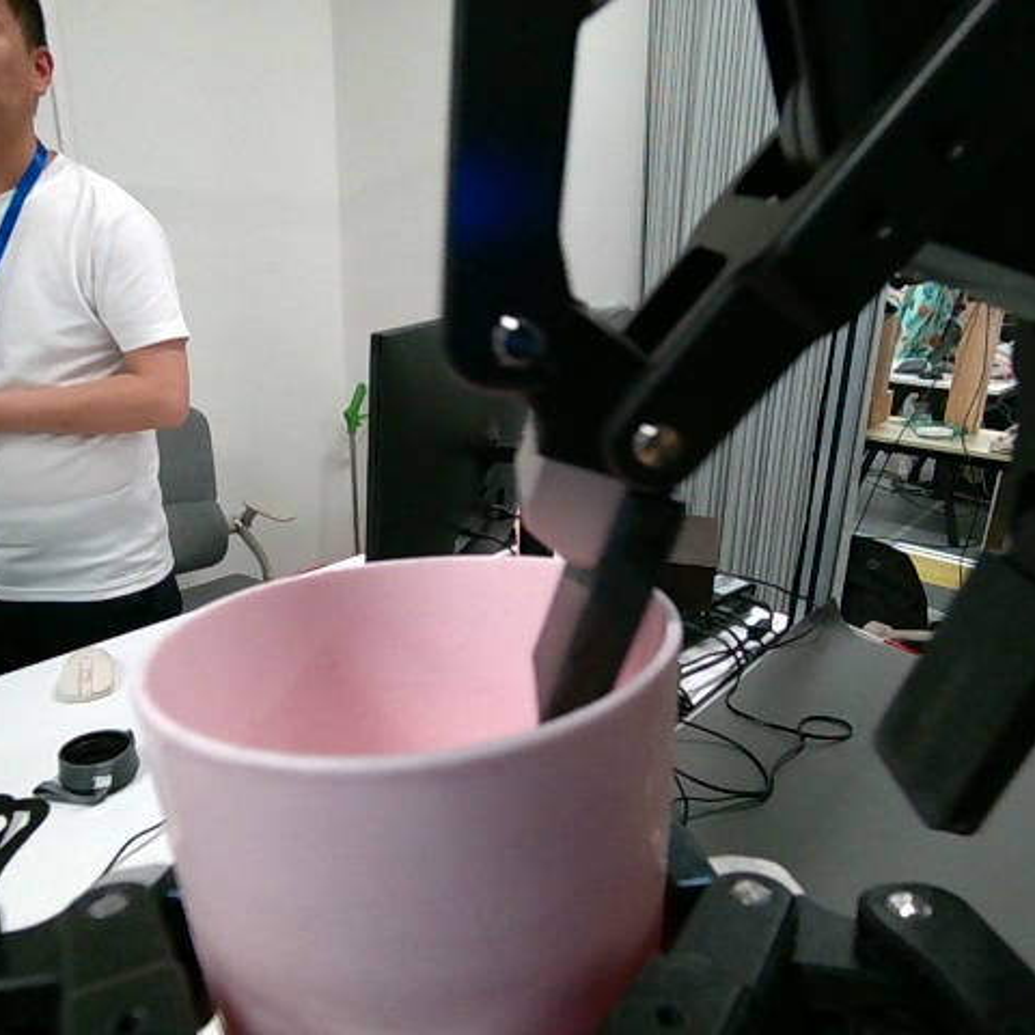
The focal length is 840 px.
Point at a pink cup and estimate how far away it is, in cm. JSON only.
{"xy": [406, 857], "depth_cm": 8.3}
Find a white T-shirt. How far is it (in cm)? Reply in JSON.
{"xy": [61, 516], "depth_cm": 115.3}
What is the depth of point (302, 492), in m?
2.67
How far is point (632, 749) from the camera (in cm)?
9.4
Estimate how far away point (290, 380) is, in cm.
255.2
